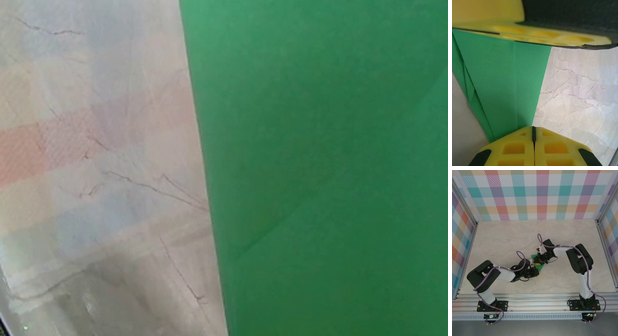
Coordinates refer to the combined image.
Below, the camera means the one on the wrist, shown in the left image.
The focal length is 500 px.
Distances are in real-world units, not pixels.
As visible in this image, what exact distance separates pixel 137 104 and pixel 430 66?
0.063 meters

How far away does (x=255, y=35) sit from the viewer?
0.216 feet

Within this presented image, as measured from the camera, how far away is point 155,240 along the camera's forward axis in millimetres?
113

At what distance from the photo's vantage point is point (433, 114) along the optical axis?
51 mm

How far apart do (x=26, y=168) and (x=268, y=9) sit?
0.144m

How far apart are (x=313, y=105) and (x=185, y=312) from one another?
68 millimetres

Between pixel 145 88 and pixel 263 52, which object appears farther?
pixel 145 88

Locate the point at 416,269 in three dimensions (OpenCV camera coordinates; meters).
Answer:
(0.022, 0.012, 0.057)

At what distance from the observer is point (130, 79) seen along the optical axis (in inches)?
3.87

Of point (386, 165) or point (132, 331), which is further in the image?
point (132, 331)

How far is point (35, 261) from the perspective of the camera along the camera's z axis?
0.227 m

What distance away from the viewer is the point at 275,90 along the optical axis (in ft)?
0.216

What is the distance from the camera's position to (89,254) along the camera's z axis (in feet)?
0.511

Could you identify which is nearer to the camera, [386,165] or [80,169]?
[386,165]

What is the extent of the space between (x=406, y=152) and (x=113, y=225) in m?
0.093

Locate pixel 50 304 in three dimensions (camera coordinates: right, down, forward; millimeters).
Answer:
(-84, 66, 236)

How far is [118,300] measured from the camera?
0.148 metres
